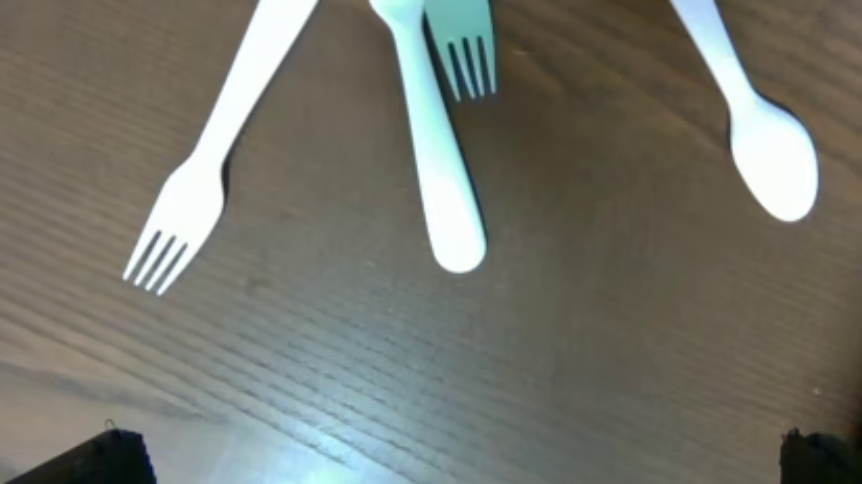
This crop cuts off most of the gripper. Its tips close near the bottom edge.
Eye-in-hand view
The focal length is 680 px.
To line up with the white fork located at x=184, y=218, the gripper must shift left.
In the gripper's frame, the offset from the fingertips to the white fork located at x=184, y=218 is 11.5 centimetres to the left, 4.8 centimetres down and 18.6 centimetres forward.
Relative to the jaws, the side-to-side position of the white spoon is 13.3 centimetres to the right.
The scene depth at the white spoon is 28.6 centimetres.
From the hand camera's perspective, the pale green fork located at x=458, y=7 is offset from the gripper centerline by 3.1 centimetres up.
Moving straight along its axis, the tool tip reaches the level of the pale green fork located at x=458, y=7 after 22.4 centimetres.
